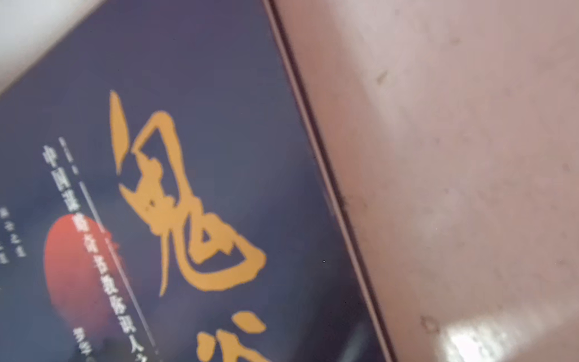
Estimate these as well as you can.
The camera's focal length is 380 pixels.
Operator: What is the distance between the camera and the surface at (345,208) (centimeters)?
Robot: 8.6 cm
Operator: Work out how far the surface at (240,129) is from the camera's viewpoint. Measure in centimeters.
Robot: 8.8 cm
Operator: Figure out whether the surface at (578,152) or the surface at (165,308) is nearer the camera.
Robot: The surface at (578,152)
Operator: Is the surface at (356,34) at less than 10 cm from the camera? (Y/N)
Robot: Y
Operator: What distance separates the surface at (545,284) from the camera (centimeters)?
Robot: 6.2 cm
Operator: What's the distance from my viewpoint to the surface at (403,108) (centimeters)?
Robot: 7.2 cm
